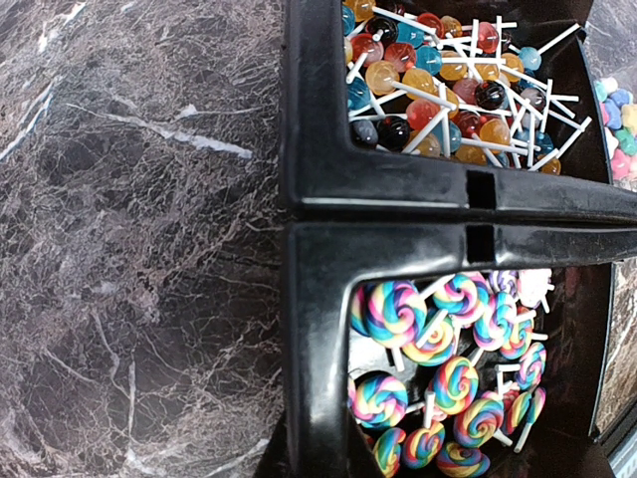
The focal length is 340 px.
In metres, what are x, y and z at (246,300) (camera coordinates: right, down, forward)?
(-0.030, 0.028, 0.160)

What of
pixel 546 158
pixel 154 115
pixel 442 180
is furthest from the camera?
pixel 154 115

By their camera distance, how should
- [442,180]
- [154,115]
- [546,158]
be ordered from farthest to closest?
[154,115] > [546,158] > [442,180]

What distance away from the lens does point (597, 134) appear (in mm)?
122

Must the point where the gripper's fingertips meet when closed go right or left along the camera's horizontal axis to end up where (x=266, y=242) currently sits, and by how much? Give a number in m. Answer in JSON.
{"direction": "left", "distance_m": 0.023}

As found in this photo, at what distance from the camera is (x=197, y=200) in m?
0.159

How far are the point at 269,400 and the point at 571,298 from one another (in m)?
0.165

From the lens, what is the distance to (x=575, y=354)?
133 mm

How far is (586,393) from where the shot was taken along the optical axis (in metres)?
0.123

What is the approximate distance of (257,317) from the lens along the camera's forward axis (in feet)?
0.526

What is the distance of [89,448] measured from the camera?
0.145 meters

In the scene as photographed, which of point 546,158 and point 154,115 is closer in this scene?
point 546,158

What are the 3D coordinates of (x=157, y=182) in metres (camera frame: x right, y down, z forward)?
(-0.075, -0.029, 0.157)

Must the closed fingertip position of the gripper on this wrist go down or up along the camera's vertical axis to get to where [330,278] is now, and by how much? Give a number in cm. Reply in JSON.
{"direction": "up", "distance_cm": 4.8}

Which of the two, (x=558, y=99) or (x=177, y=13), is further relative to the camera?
(x=177, y=13)

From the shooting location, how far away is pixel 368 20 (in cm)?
12.7

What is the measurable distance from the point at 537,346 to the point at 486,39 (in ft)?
0.512

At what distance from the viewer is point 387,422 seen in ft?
0.414

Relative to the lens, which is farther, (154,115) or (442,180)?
(154,115)

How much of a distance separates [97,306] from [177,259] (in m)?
0.052

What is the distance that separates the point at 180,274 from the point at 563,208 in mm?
154

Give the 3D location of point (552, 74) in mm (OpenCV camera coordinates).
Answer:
(135, -92, 141)

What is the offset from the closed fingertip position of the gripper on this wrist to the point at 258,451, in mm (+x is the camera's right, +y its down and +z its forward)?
(-30, 58, 65)

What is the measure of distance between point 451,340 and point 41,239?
0.211 metres

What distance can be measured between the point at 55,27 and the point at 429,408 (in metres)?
0.304

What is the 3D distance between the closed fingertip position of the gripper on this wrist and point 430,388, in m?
0.061

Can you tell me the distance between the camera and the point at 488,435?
0.420 feet
